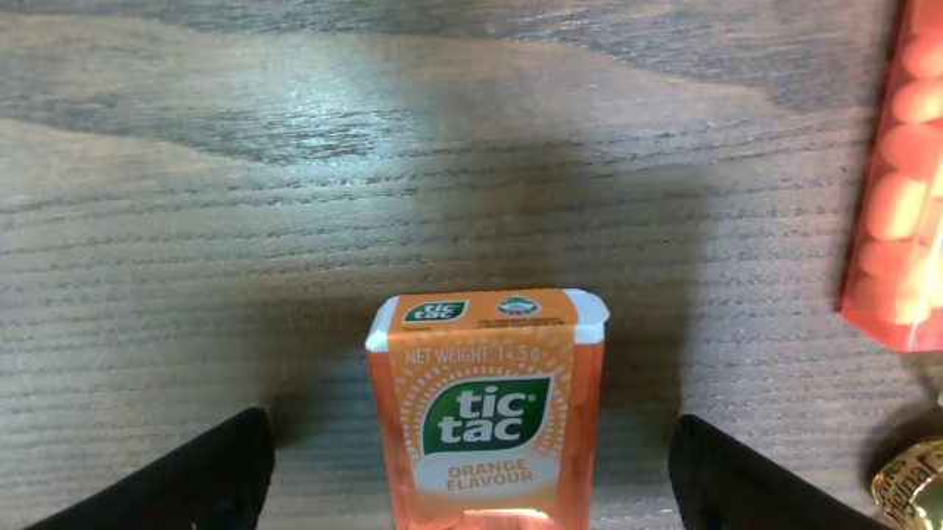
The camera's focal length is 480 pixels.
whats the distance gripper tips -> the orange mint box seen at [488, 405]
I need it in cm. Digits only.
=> 2.1
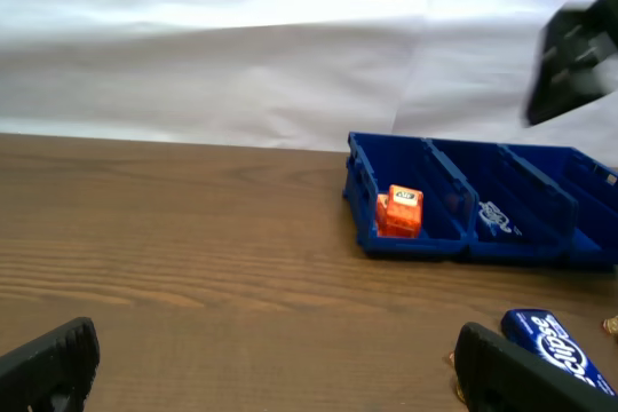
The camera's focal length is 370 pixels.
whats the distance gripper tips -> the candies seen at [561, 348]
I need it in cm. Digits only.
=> 29.3
